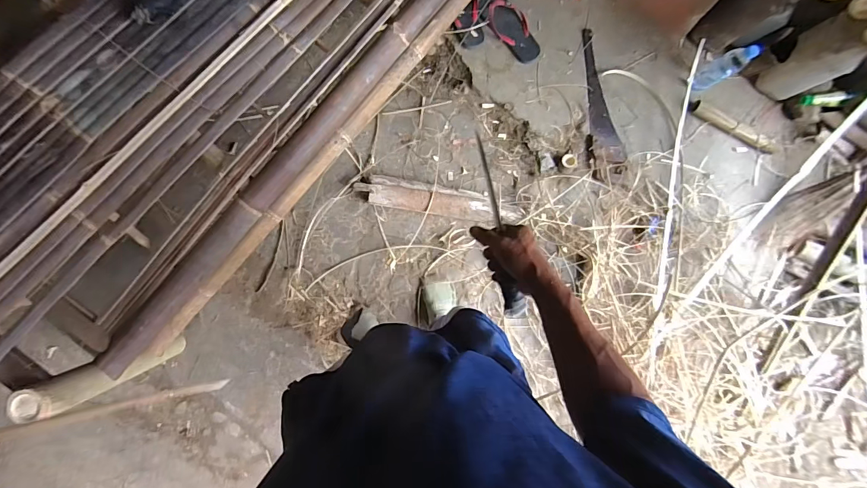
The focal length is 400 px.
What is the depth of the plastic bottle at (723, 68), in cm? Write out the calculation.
Opposite edges: (691, 83), (763, 47)
Physical span ≈ 24.7 cm
Span in pixels = √((763 - 691)² + (83 - 47)²) = 80 px
Distance = focal length × physical span / span in pixels = 400 × 24.7 / 80 = 123.5 cm
